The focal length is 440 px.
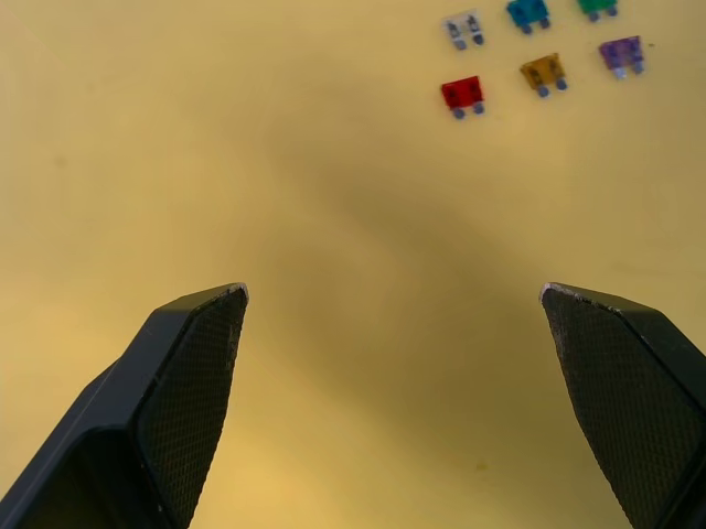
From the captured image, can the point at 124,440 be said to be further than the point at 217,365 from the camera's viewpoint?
No

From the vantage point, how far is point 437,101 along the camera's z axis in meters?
0.207

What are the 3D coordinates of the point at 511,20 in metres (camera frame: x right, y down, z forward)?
(0.079, -0.122, 0.218)

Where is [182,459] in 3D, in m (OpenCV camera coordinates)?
(-0.027, 0.031, 0.068)

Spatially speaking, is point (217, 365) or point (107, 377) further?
point (217, 365)

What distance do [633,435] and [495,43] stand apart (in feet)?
0.658

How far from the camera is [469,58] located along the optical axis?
0.213 m

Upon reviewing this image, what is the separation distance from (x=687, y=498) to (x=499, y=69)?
198 mm

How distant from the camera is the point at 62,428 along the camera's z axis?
57 mm

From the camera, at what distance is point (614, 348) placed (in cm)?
7.5

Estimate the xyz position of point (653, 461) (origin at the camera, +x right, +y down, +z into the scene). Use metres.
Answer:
(0.046, 0.030, 0.065)

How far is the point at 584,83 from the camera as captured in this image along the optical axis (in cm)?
20.6

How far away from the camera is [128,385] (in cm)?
6.1

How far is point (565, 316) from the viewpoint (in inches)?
3.72

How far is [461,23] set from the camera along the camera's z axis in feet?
0.716

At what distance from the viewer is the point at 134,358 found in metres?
0.065

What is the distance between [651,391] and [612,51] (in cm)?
20.3
